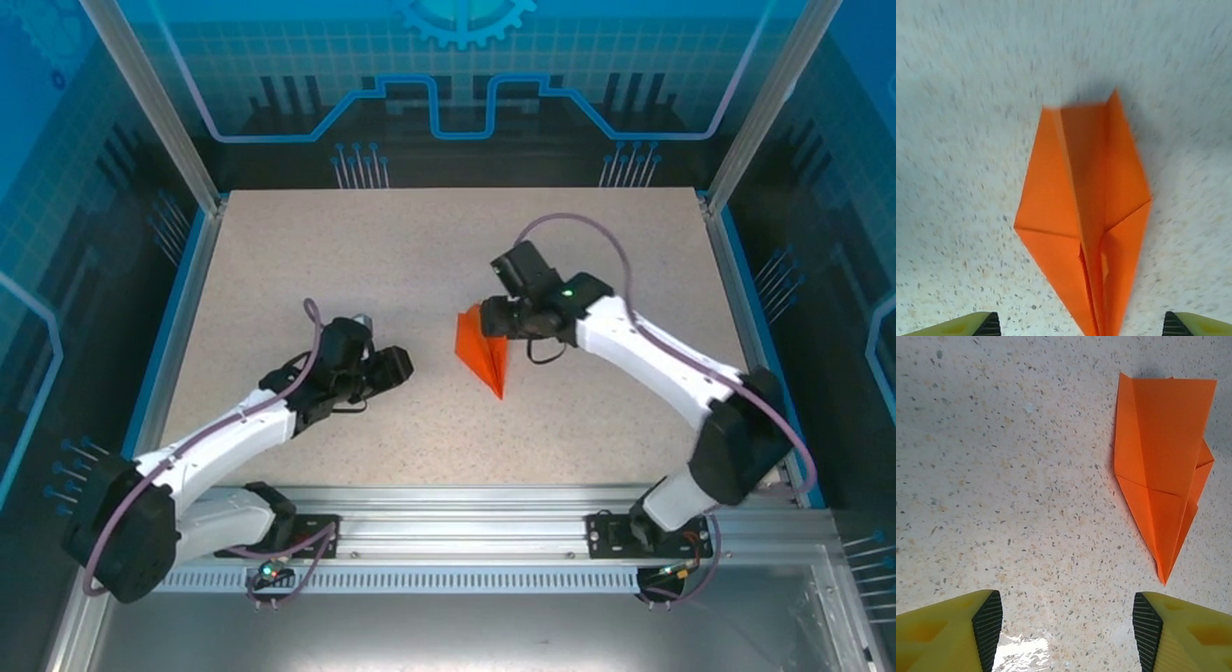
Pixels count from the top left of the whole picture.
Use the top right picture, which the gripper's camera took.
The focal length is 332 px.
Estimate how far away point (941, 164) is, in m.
0.29
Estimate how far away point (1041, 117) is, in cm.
26.9
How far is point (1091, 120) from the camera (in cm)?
24.0
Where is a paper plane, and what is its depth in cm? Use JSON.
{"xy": [1087, 229], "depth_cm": 23.2}
